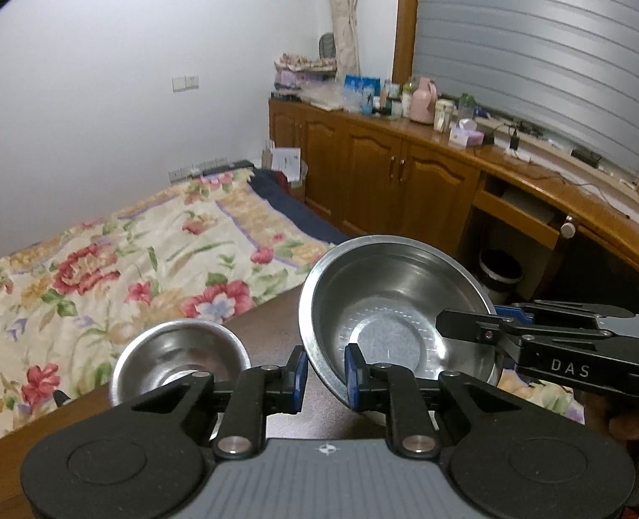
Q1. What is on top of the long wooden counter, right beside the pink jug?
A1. A clear jar stands next to the pink jug on the counter.

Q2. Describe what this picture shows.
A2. Black gripper jaws reach toward two shiny metal bowls on a brown table, while another gripper holds the larger bowl, with a flowered bed and a wooden counter behind.

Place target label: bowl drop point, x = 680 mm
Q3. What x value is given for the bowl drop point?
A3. 680 mm

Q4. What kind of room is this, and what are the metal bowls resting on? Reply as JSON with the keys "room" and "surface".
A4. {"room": "bedroom", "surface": "brown table"}

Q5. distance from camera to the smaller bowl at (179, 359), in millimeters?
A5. around 254 mm

